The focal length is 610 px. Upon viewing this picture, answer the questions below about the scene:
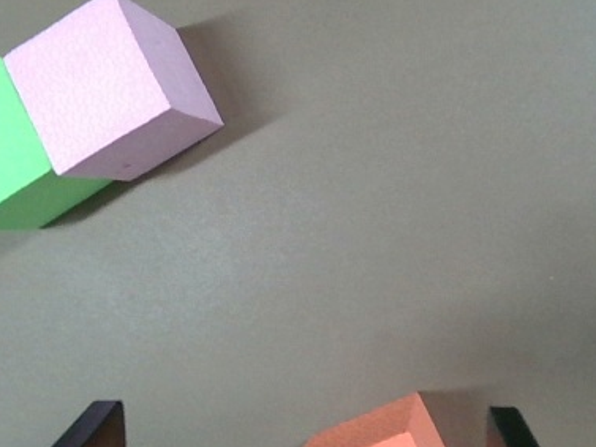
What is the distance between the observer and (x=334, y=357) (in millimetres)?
307

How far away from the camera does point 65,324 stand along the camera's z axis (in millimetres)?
344

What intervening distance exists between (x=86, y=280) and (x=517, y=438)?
266 millimetres

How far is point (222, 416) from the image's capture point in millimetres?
322

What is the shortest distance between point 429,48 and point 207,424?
222 mm

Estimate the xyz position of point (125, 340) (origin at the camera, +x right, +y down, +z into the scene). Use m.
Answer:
(-0.091, 0.062, 0.335)

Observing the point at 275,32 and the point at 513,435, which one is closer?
the point at 513,435

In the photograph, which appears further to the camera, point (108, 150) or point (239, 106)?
point (239, 106)

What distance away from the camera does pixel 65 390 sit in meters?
0.344

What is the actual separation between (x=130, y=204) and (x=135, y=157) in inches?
1.68

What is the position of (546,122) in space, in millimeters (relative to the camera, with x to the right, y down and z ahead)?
(117, -48, 280)

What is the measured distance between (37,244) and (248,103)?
142mm

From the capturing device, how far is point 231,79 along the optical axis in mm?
319

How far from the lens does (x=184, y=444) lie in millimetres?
327

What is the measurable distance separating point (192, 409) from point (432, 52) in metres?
0.219

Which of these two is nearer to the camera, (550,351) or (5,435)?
(550,351)

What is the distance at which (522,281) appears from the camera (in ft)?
0.931

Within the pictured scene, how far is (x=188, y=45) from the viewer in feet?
1.067

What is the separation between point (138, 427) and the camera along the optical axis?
13.14 inches

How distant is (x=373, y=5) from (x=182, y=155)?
125 mm

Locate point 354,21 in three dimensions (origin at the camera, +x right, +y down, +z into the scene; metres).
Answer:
(0.029, -0.101, 0.303)

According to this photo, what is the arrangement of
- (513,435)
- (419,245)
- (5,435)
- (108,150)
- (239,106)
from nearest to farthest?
(513,435)
(108,150)
(419,245)
(239,106)
(5,435)

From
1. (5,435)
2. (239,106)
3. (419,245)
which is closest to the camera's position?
(419,245)
